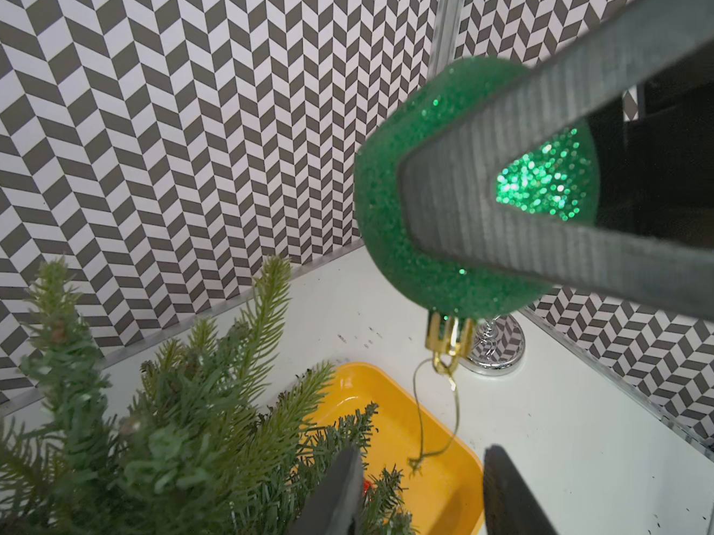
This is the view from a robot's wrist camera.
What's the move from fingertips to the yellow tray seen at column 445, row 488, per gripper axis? 61mm to the right, then 371mm down, then 216mm forward
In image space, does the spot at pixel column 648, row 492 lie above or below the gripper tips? below
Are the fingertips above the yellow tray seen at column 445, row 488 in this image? yes
